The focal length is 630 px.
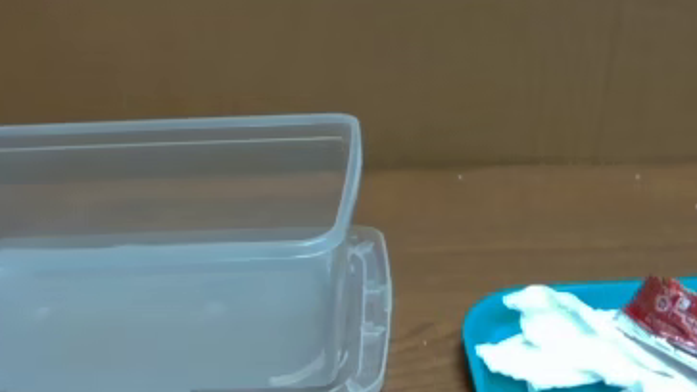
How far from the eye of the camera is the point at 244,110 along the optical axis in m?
0.629

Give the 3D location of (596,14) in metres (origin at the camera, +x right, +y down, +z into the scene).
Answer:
(0.217, -0.158, 0.552)

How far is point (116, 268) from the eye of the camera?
11.76 inches

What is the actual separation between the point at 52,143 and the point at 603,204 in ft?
1.427

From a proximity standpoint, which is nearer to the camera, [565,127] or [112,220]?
[112,220]

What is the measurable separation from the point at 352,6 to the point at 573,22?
196mm

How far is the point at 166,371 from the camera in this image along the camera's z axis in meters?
0.341

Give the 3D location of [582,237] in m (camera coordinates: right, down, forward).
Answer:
(0.183, 0.032, 0.477)

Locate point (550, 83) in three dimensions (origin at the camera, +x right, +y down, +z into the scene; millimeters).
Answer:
(187, -103, 581)

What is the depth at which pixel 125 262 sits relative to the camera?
0.298 m

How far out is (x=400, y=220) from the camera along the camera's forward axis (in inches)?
20.57

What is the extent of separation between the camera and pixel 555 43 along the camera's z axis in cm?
56.6

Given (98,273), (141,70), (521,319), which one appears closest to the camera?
(98,273)

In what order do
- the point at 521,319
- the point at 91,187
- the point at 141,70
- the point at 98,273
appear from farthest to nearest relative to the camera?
the point at 141,70, the point at 91,187, the point at 521,319, the point at 98,273

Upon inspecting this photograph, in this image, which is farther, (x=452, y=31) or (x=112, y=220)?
(x=452, y=31)

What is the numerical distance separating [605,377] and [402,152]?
0.354 metres

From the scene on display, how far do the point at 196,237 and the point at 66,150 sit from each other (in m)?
0.110

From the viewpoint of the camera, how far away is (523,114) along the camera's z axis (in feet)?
1.957

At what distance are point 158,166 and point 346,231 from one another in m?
0.210

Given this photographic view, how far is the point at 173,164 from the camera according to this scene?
454 mm

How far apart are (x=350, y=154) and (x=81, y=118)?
1.286 ft

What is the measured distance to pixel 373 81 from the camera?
59.9 cm
